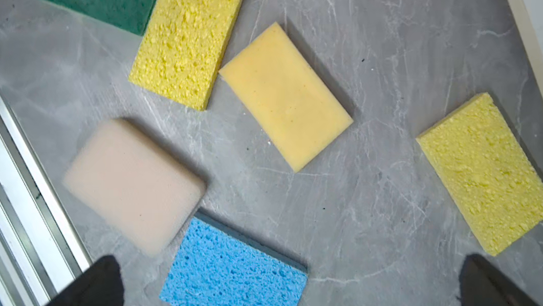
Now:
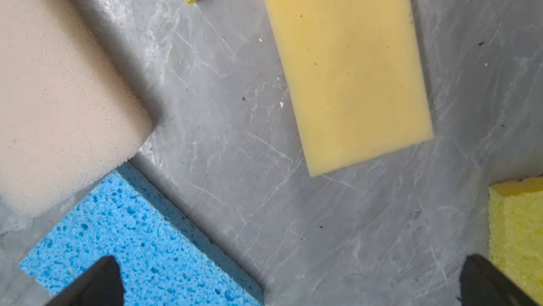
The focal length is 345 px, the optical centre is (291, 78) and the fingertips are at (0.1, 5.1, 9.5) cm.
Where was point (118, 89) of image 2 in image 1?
[181, 169]
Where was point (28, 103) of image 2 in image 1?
[142, 191]
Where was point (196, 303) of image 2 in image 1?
[264, 286]
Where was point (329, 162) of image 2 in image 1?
[301, 162]
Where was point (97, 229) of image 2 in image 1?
[194, 257]
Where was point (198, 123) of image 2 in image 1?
[229, 174]
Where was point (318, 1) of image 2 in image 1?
[260, 80]
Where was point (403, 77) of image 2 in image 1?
[320, 97]
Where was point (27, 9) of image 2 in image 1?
[131, 146]
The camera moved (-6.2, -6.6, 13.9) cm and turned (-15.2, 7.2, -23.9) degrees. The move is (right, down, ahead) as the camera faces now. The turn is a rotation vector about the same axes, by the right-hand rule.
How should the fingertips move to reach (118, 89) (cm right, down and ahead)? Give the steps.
Match in image 1: (181, 169)
Lens distortion: small, but non-square pixels can throw off triangulation
Depth by eye ≈ 17.2 cm
Right of the camera = (x - centre x) · depth / focal length = (118 - 291) · 17.2 / 345 = -8.6 cm
Down from the camera = (y - centre y) · depth / focal length = (89 - 78) · 17.2 / 345 = 0.5 cm
Offset = (right, down, depth) - fingertips = (-8.6, 0.5, 17.2) - (0.1, 5.1, 9.5) = (-8.7, -4.6, 7.7) cm
Is that point where the fingertips would close? no
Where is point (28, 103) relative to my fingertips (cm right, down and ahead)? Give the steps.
Match in image 1: (142, 191)
Lens distortion: small, but non-square pixels can throw off triangulation
Depth by eye ≈ 16.0 cm
Right of the camera = (x - centre x) · depth / focal length = (28 - 291) · 16.0 / 345 = -12.2 cm
Down from the camera = (y - centre y) · depth / focal length = (103 - 78) · 16.0 / 345 = 1.2 cm
Offset = (right, down, depth) - fingertips = (-12.2, 1.2, 16.0) - (0.1, 5.1, 9.5) = (-12.3, -3.9, 6.5) cm
Is that point where the fingertips would close? no
